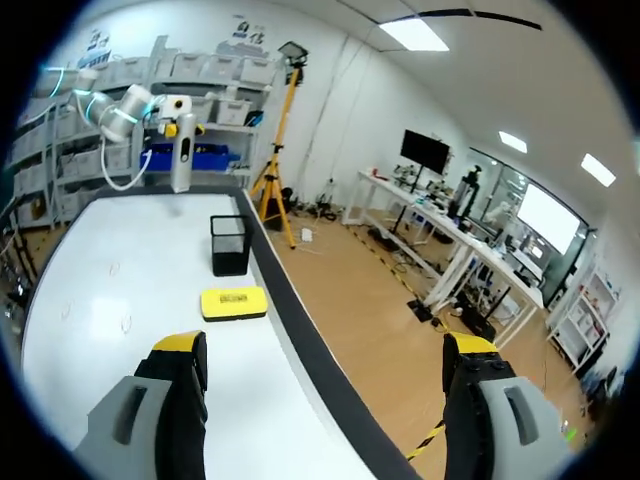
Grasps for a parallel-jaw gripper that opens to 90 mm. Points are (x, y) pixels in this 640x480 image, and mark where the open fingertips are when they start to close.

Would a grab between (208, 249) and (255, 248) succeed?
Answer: Yes

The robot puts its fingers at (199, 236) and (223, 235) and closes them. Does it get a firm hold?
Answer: Yes

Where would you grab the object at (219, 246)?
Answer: [[208, 246], [255, 244]]

